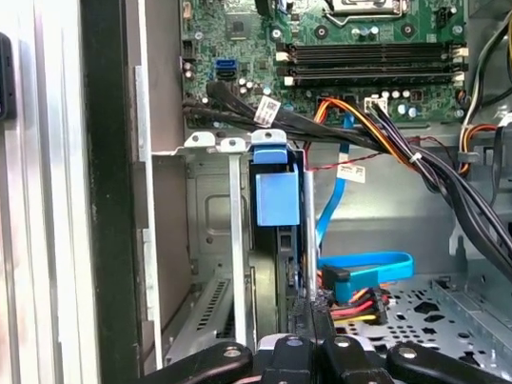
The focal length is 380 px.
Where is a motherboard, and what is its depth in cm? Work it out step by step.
Position in the image: (300, 20)
Opposite edges: (182, 30), (464, 30)
Size in the image = 464 - 182 = 282 px
Actual size: about 24.2 cm
Distance = focal length * actual size / size in the image = 380 * 24.2 / 282 = 32.6 cm
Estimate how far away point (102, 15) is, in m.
0.166
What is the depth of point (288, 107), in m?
0.321
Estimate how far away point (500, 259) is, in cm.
22.1
